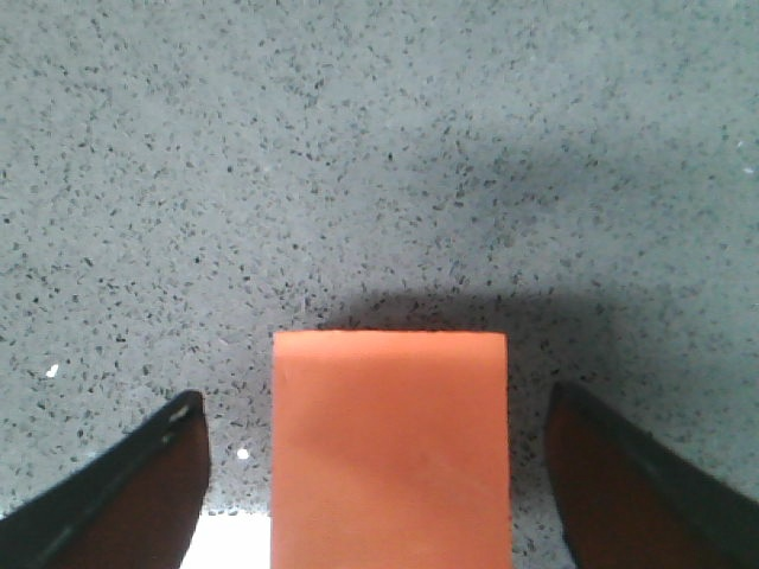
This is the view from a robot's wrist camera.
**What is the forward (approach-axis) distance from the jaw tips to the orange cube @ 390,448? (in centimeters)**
about 2.1cm

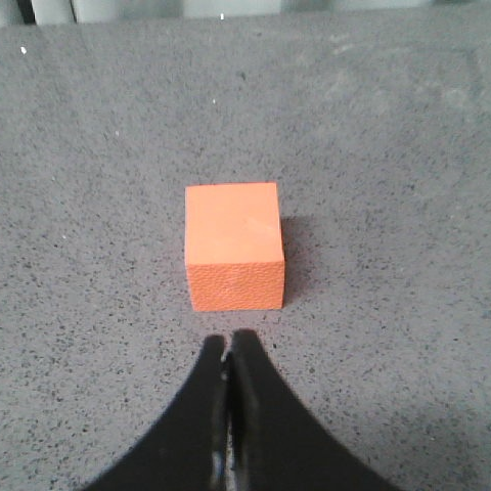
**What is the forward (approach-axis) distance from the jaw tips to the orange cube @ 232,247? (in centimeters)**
about 17.8cm

